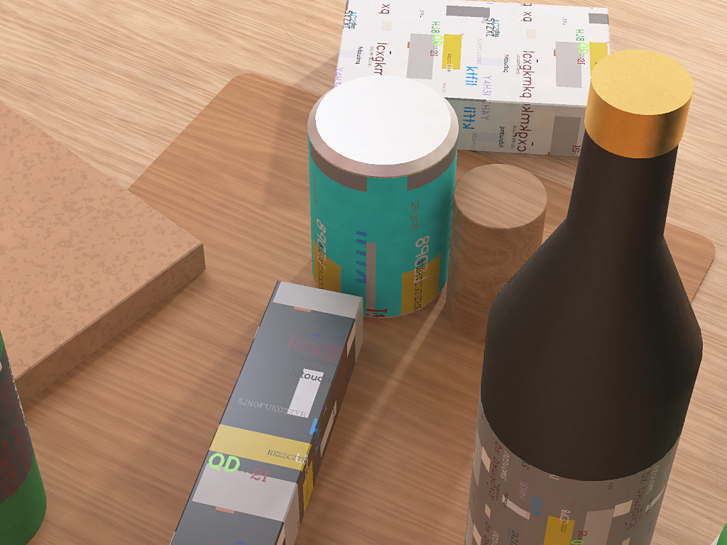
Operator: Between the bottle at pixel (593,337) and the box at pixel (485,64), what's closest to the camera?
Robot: the bottle
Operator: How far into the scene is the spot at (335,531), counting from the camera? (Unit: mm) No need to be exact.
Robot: 670 millimetres
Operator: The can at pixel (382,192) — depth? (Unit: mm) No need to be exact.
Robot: 687 millimetres
